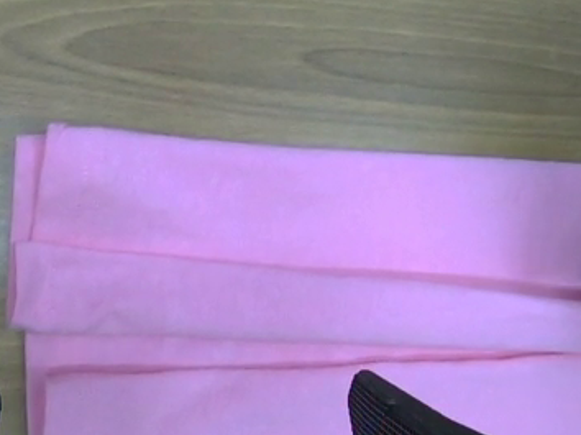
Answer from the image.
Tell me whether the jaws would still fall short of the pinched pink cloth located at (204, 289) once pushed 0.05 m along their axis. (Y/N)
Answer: Y
